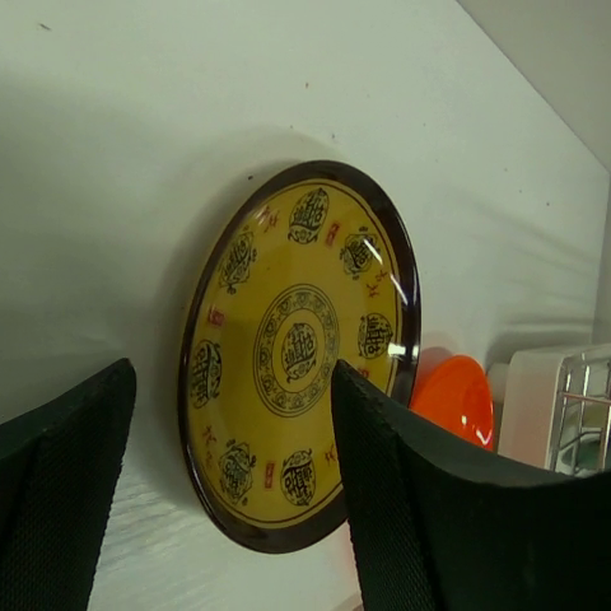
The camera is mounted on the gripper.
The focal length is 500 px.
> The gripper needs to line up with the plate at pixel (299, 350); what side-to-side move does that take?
right 2.7cm
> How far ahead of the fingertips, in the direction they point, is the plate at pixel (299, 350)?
3.6cm
